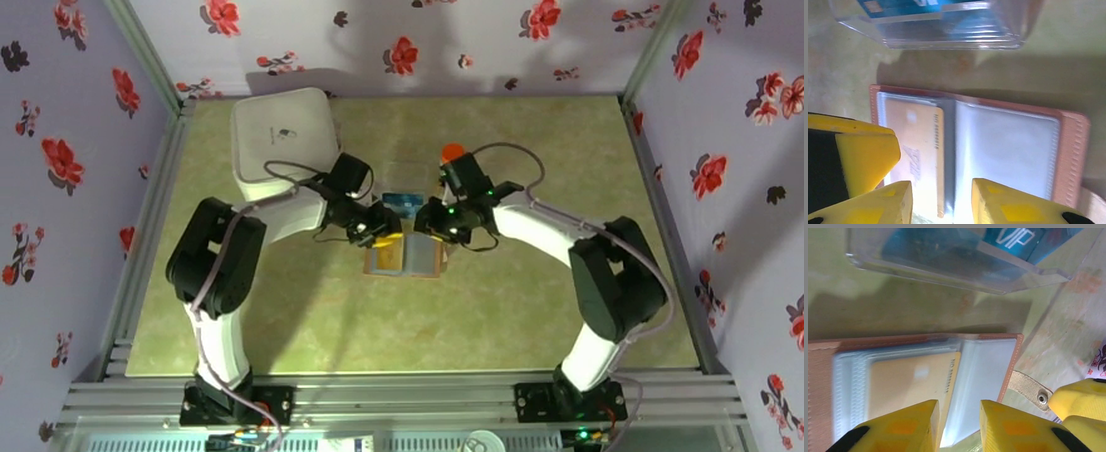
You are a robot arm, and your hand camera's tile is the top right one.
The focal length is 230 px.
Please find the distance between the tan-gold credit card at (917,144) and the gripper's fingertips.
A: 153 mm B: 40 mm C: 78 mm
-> C: 78 mm
